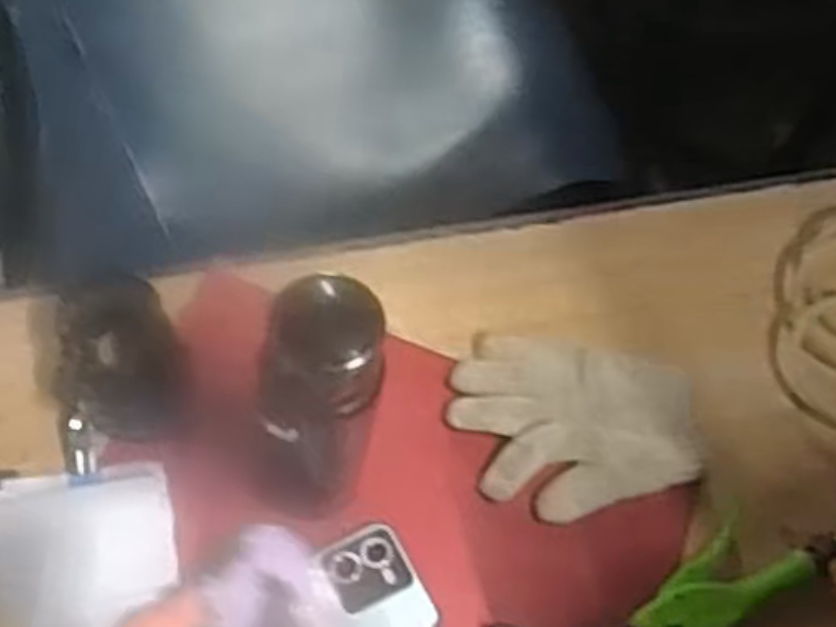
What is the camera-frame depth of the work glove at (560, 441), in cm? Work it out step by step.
Opposite edges: (447, 423), (695, 423)
Real size across the view ≈ 17.7 cm
Size in pixels = 695 − 447 = 248 px
Focal length ≈ 1080 px
Distance = focal length × real size ÷ size in pixels = 1080 × 17.7 ÷ 248 = 77.1 cm
